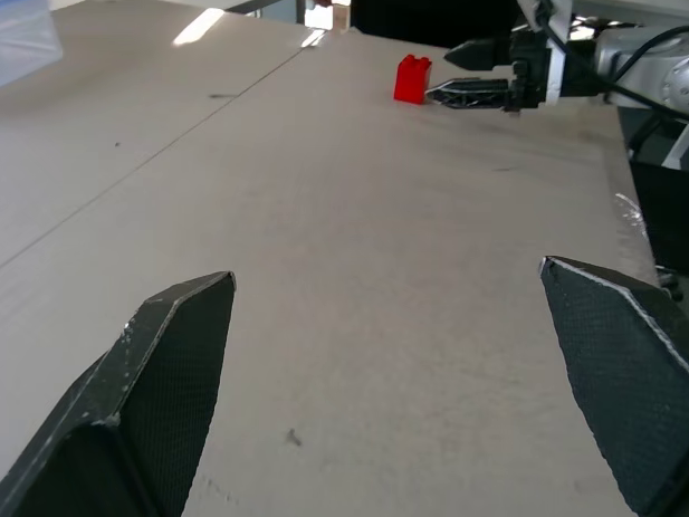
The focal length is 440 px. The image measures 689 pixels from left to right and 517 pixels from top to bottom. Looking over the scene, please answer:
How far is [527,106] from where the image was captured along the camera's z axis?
16.13 inches

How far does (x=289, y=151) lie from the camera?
1.319ft

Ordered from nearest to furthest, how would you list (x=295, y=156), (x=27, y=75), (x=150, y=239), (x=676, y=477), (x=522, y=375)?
1. (x=676, y=477)
2. (x=522, y=375)
3. (x=150, y=239)
4. (x=295, y=156)
5. (x=27, y=75)

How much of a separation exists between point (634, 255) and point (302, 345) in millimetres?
249

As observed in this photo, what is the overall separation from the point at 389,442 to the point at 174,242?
0.642ft

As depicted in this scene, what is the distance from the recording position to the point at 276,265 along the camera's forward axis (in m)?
0.292

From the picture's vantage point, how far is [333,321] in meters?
0.260

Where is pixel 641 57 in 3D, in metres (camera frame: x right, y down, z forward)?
(0.249, -0.169, 0.362)

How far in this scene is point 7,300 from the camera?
0.857 feet

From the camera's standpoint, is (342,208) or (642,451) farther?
(342,208)

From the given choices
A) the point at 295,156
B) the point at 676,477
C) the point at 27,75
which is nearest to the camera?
the point at 676,477

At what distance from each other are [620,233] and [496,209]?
9.4 cm

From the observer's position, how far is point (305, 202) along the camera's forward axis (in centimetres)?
34.6

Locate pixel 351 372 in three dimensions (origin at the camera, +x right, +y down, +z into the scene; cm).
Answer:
(0.4, 6.1, 23.5)

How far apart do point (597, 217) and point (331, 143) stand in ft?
0.778

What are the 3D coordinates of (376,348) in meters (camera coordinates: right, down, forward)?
(0.018, 0.051, 0.246)

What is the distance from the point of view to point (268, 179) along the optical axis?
0.368 m

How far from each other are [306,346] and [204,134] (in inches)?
10.46

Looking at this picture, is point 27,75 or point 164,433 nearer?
point 164,433

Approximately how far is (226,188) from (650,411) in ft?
1.093

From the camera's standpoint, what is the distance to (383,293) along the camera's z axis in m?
0.278

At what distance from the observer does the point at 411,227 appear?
32.8 cm
